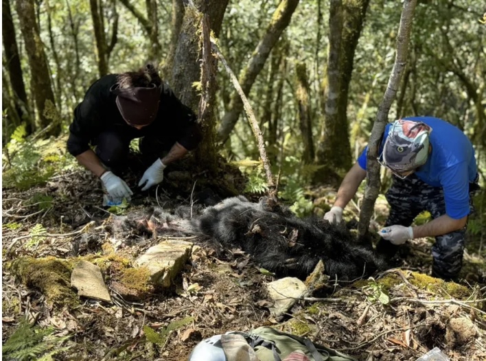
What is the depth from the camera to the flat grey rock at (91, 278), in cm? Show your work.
Edge pixels: (90, 262), (90, 298)
Actual span parallel to the image plane ≈ 21.9 cm
Span in pixels = 298 - 262 = 36 px
Focal length ≈ 460 px
Distance from the camera = focal length × actual span / span in pixels = 460 × 21.9 / 36 = 279.8 cm
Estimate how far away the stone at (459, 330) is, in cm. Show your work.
Edge pixels: (445, 332), (477, 332)
Actual span parallel to the image plane ≈ 18.5 cm
Span in pixels = 477 - 445 = 32 px
Distance from the camera = focal length × actual span / span in pixels = 460 × 18.5 / 32 = 265.9 cm
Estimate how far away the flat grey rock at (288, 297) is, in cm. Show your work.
Edge pixels: (266, 289), (307, 289)
Actual span parallel to the image plane ≈ 26.8 cm
Span in pixels = 307 - 266 = 41 px
Distance from the camera = focal length × actual span / span in pixels = 460 × 26.8 / 41 = 300.7 cm
